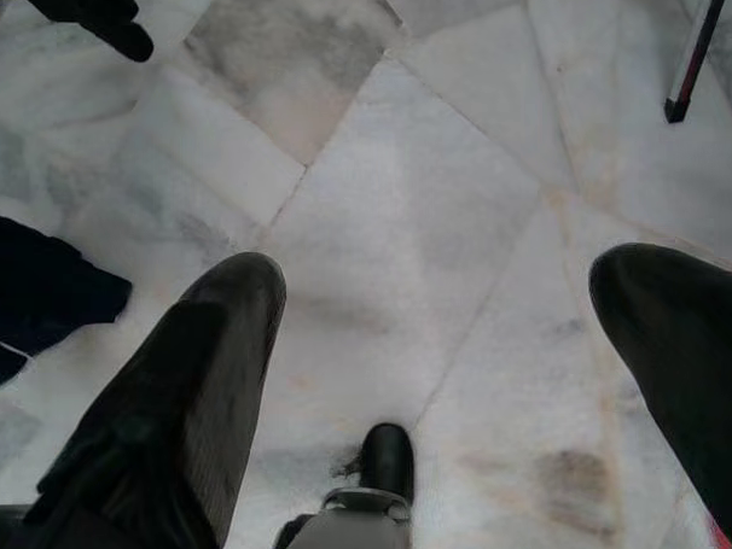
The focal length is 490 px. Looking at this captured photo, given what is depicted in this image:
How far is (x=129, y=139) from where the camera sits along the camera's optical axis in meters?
0.78

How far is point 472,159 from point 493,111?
0.286ft

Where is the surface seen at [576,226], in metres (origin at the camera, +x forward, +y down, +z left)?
(0.697, -0.070, -0.304)

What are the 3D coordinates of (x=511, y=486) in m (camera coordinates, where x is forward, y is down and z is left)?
(0.620, 0.272, -0.186)

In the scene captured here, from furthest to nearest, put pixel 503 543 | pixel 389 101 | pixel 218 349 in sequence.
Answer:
pixel 389 101, pixel 503 543, pixel 218 349

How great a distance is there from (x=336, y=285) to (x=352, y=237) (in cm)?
7.5

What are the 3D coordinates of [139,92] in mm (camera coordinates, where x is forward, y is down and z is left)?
(798, -302, 374)

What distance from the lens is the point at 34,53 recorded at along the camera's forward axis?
0.85m

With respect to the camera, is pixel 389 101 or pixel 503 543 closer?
pixel 503 543

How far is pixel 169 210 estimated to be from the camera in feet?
2.41

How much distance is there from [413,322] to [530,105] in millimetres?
381

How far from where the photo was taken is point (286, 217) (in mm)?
722

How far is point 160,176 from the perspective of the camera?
2.465 feet

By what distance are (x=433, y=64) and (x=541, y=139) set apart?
208 millimetres

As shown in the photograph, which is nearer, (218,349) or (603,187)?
(218,349)

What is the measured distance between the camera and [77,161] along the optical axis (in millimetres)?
779

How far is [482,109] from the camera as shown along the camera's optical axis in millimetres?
742

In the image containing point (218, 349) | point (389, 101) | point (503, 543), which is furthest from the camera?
point (389, 101)

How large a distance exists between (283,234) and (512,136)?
1.227ft

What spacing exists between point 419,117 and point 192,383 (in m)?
0.74

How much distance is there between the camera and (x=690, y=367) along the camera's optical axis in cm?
7.2

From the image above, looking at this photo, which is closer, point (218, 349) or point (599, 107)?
point (218, 349)

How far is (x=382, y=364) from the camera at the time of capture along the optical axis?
2.186 feet
